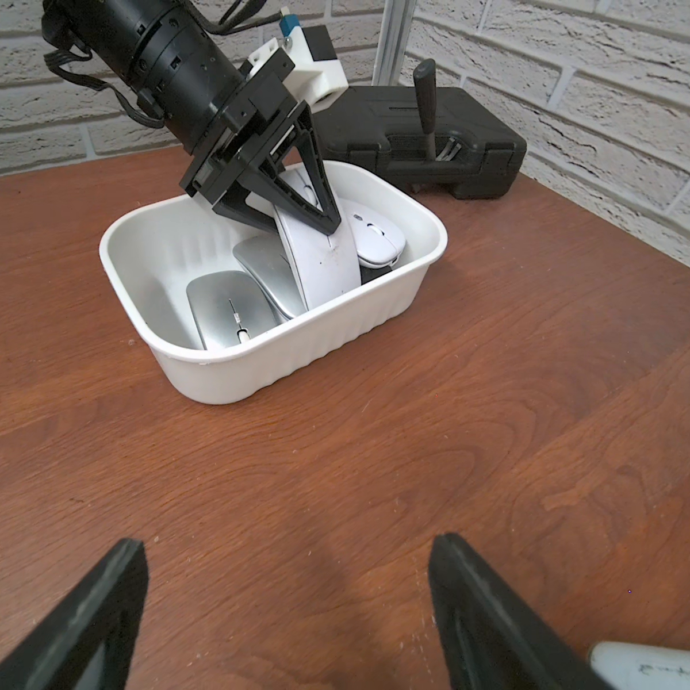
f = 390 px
From the wrist camera view, how far is the box seen at <295, 353> from the fingertips? Answer in a sentence.
The straight-line distance between the gripper tips and the box seen at <295, 353> is 16.7 cm.

Should the hand be moved left or right to match up with the mouse seen at <326, 264>? Answer in a sentence.
The lateral correction needed for the mouse seen at <326, 264> is to the right.

Along the gripper frame's vertical axis, how far is the mouse seen at <326, 264> from where the gripper points? Answer in a sentence.
The TCP, moving up or down in the tool frame to center on the mouse seen at <326, 264>, needs to go 0.6 cm up.

How far ahead, along the approach direction, is the mouse seen at <326, 264> from the gripper fingers? Answer in a sentence.
The along-axis distance from the fingertips to the mouse seen at <326, 264> works out to 21.8 cm.

